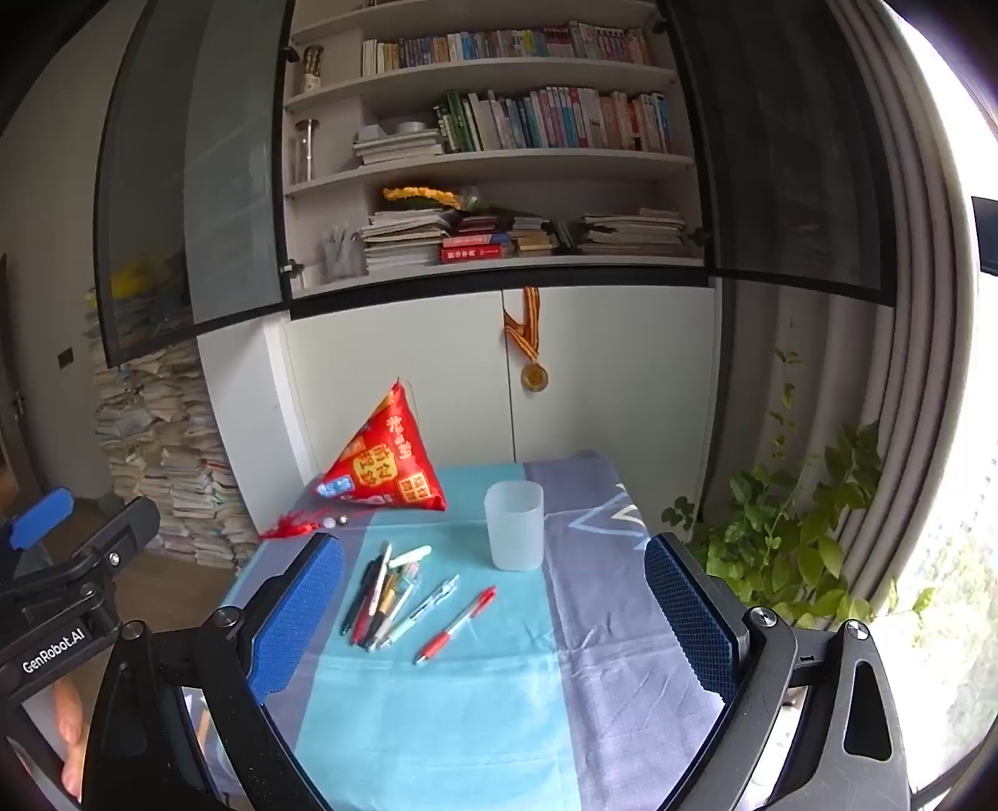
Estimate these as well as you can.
Q: Does a 100 millimetres opening suffice to grasp the frosted cup across its width?
a) Yes
b) No
A: a
Q: Quick question, how long is the frosted cup?
a) 113 millimetres
b) 162 millimetres
A: a
Q: Okay, the leafy plant versus the frosted cup: which one's closer to the camera?
a) the frosted cup
b) the leafy plant
A: a
Q: Say how far the leafy plant at <778, 553> is from the red pen at <486, 595>.
a) 515 millimetres
b) 2431 millimetres
c) 5278 millimetres
d) 1119 millimetres
A: a
